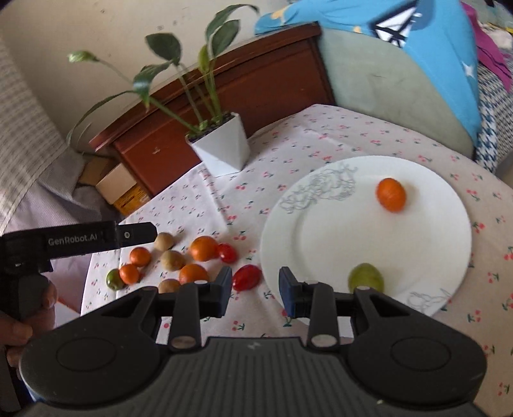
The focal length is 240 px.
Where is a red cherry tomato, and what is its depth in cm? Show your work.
Pixel: (246, 278)
Edge pixels: (237, 270), (254, 286)
Size in the image = sqrt((254 - 237)**2 + (286 - 270)**2) = 23 px
Real size ~ 2.2 cm
Distance = focal length * real size / size in the image = 240 * 2.2 / 23 = 23.0 cm
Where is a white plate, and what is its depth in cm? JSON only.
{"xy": [328, 225], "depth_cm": 23.2}
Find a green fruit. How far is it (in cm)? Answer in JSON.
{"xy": [365, 274], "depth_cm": 15.6}
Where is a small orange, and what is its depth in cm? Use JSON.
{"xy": [391, 194], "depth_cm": 19.6}
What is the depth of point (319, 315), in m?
0.070
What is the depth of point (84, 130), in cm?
65.9
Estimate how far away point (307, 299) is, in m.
0.095
